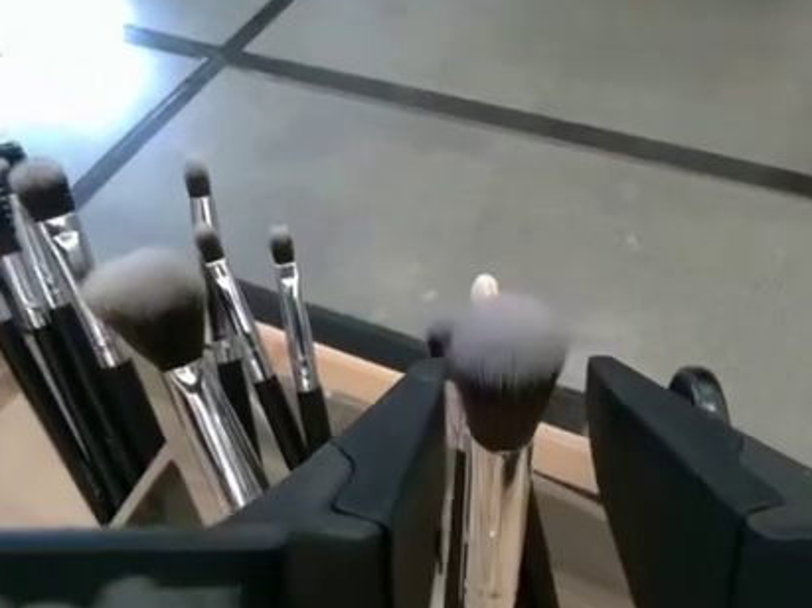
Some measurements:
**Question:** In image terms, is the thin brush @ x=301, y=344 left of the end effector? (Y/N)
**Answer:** Y

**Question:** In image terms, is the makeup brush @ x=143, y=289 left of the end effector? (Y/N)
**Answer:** Y

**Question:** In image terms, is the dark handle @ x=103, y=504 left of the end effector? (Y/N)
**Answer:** Y

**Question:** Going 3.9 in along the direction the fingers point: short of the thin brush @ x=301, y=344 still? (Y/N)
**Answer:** N

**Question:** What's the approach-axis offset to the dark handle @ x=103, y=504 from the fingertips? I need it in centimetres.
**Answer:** 4.1 cm

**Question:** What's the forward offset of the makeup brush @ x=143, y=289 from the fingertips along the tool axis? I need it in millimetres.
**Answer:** 31 mm

